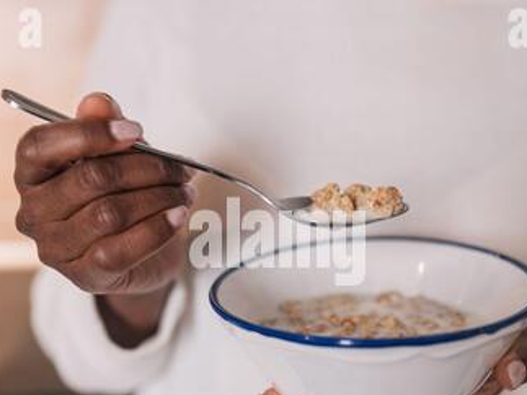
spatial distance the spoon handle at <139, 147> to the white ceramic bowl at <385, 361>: 14.3 cm
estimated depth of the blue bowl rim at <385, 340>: 50.0 cm
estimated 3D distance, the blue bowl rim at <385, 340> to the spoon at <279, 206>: 11.3 cm
